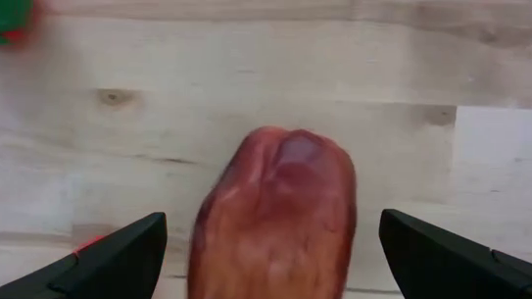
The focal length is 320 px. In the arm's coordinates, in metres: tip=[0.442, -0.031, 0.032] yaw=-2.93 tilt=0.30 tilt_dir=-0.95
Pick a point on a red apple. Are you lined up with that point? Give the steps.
Red apple: pixel (273, 240)
Spot straight below the gripper: (281, 229)
Gap right in the image ≈ -0.002 m
Gap up in the image ≈ -0.001 m
Image right, in the arm's axes = (cos(yaw), sin(yaw)) = (cos(-2.93), sin(-2.93)) = (-0.978, -0.210)
Image up, in the arm's axes = (-sin(yaw), cos(yaw)) = (0.210, -0.978)
Move = gap right × image right + gap up × image up = -0.002 × (-0.978, -0.210) + (-0.001) × (0.210, -0.978) = (0.002, 0.001) m
New position = tip + move = (0.442, -0.031) + (0.002, 0.001) = (0.444, -0.030) m
Distance to move = √(0.002² + 0.001²) = 0.002 m
Lined up (within 0.02 m)? 0.002 < 0.02, so yes
